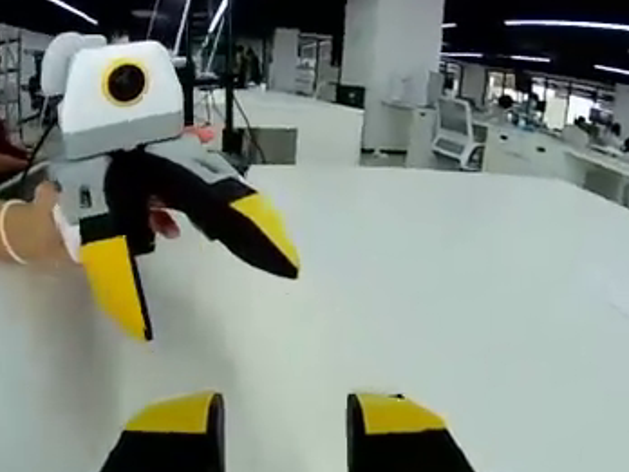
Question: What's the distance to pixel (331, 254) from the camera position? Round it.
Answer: About 34 cm

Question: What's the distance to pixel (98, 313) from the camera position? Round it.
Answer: About 22 cm

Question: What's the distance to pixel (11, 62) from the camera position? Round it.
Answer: About 385 cm

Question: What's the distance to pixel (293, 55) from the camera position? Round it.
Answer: About 536 cm

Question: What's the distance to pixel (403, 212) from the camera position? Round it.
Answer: About 48 cm

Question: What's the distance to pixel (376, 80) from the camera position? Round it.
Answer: About 449 cm

